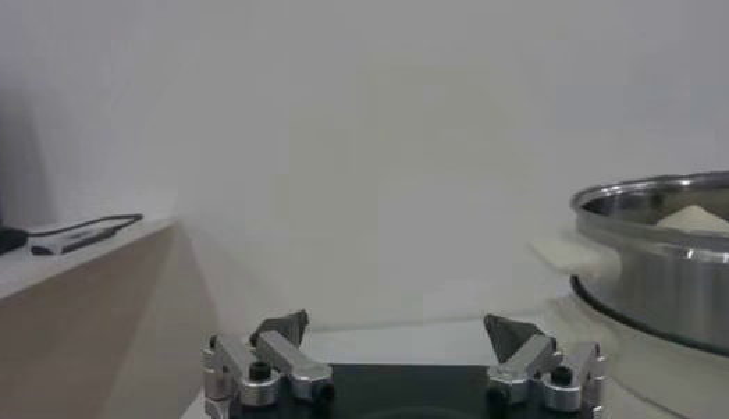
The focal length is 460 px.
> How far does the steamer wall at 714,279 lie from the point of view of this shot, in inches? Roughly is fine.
10 inches
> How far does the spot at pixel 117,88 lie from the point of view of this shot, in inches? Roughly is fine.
27 inches
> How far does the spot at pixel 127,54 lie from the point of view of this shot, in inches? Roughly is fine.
27 inches
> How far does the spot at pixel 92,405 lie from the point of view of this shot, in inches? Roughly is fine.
30 inches
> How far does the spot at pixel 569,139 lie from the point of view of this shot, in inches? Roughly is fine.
26 inches
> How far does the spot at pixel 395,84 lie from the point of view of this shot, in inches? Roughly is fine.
26 inches
